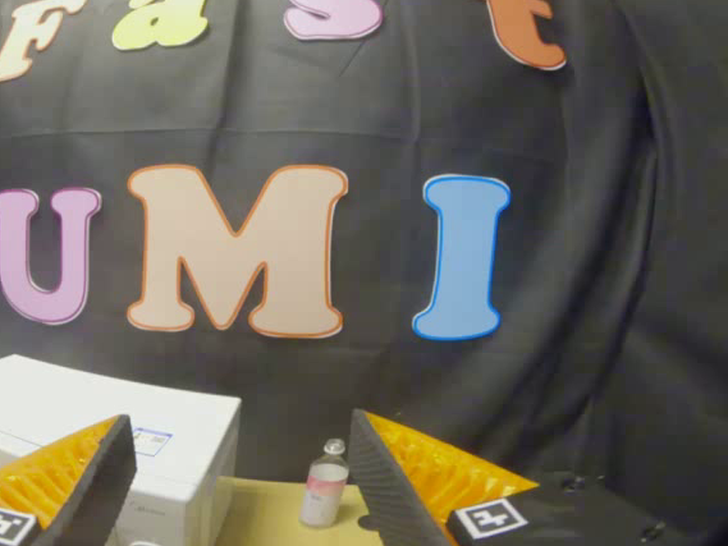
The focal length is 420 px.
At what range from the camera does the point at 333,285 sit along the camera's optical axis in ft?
2.078

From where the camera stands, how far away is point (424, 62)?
63.2 centimetres

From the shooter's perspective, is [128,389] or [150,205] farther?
[150,205]

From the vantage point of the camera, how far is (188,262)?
604 millimetres

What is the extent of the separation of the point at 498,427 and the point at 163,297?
0.662 metres

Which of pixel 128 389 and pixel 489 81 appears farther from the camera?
pixel 489 81

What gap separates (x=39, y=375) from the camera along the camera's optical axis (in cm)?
45.5

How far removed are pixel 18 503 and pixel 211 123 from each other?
67.1 cm

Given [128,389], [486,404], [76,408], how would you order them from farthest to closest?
[486,404] > [128,389] > [76,408]

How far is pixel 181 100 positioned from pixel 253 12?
0.253 meters

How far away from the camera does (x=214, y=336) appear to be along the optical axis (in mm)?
618

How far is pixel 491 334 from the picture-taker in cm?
67.1

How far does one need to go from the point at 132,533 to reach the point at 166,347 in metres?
0.394

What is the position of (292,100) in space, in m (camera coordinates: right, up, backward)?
(-0.104, 0.324, -0.615)

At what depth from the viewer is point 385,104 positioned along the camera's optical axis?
630 mm

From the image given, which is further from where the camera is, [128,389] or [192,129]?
[192,129]

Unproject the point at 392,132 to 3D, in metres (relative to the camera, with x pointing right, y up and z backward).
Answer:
(0.057, 0.255, -0.632)

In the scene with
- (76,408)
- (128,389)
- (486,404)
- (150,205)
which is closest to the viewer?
(76,408)

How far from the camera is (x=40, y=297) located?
0.581 meters

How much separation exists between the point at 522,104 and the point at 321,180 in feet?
1.357

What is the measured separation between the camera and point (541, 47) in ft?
2.125

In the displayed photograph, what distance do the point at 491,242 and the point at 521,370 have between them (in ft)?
0.851

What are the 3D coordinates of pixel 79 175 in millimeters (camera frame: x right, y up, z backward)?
(-497, 199, -581)
